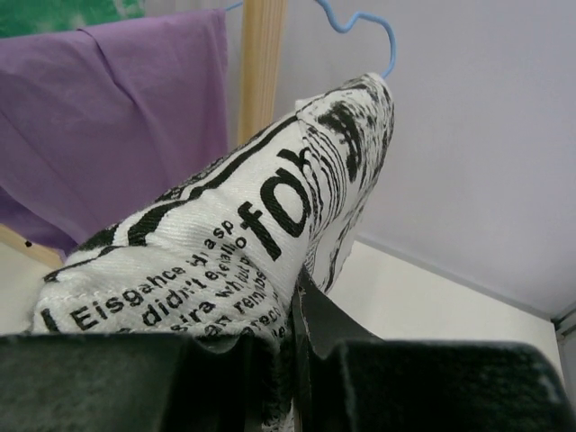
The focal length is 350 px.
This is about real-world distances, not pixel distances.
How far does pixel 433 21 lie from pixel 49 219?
0.489 metres

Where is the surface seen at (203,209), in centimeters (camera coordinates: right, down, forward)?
(-2.2, -0.3, 9.1)

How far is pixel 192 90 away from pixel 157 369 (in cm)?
38.4

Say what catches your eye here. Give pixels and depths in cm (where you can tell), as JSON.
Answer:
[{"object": "hanger hook", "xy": [393, 44]}, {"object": "cloth", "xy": [225, 243], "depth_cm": 8.8}]

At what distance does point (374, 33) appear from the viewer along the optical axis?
48.3cm

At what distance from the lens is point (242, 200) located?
0.324 feet

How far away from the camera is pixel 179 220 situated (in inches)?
3.39

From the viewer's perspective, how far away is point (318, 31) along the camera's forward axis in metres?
0.508

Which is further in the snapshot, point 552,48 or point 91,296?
point 552,48

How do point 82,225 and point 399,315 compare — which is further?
point 399,315

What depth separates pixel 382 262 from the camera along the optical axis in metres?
0.652

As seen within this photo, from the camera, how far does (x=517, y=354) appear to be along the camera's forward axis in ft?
0.111

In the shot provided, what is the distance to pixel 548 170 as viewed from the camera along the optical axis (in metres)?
0.503

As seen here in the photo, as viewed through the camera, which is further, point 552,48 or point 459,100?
point 459,100

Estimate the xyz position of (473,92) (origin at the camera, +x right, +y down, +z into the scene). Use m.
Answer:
(0.255, -0.174, 0.479)

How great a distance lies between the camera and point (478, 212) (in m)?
0.585

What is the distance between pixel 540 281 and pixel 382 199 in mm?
311

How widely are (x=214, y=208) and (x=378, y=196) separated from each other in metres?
0.581
